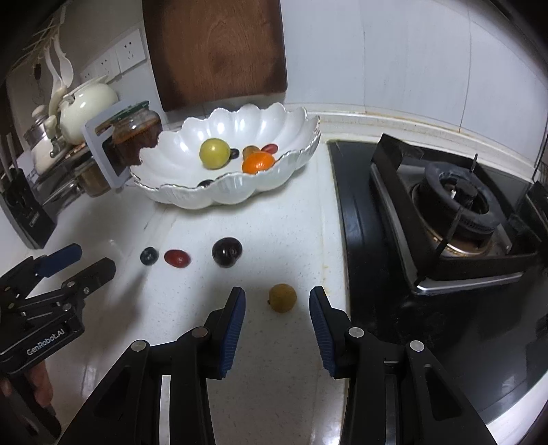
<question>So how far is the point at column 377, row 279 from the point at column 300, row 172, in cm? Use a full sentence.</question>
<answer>Going straight from the point at column 377, row 279 to the point at column 300, row 172 covers 19.0 cm.</answer>
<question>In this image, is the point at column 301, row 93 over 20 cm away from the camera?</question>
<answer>Yes</answer>
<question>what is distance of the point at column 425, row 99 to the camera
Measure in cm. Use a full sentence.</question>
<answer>From the viewpoint of this photo, the point at column 425, row 99 is 28.9 cm away.</answer>
